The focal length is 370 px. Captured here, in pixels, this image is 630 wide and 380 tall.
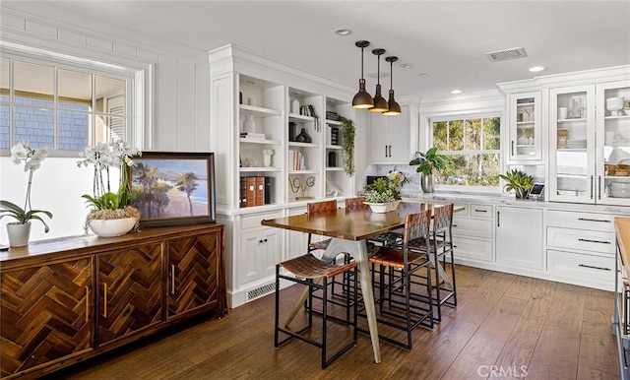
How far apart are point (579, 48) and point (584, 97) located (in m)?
1.21

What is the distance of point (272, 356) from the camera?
2.68 metres

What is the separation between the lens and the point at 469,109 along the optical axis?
18.3 ft

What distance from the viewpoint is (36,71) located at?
275 cm

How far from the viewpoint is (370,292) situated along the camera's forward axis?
2.72m

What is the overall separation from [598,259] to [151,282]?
179 inches

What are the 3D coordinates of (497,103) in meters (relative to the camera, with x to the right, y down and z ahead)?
(2.59, -1.22, 5.32)

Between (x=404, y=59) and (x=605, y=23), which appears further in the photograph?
(x=404, y=59)

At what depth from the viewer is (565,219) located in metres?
4.32

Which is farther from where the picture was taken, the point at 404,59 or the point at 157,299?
the point at 404,59

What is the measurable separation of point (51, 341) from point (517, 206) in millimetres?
4787

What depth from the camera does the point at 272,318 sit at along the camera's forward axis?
11.0ft

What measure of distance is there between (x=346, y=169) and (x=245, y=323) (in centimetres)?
264

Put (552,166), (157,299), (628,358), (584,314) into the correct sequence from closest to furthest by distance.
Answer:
(628,358) → (157,299) → (584,314) → (552,166)

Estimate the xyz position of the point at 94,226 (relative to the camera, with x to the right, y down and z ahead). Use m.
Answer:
(-1.58, 0.27, 2.69)

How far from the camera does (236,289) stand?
3.65 metres

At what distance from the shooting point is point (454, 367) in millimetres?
2527

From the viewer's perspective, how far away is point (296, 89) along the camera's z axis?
4.35 metres

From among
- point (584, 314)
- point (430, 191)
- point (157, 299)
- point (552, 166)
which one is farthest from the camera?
point (430, 191)

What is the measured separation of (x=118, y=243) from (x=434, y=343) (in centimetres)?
244

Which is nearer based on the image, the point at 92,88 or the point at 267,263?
the point at 92,88

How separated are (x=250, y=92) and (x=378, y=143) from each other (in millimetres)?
2650

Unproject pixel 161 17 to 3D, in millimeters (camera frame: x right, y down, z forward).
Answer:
(-1158, -1306, 2830)
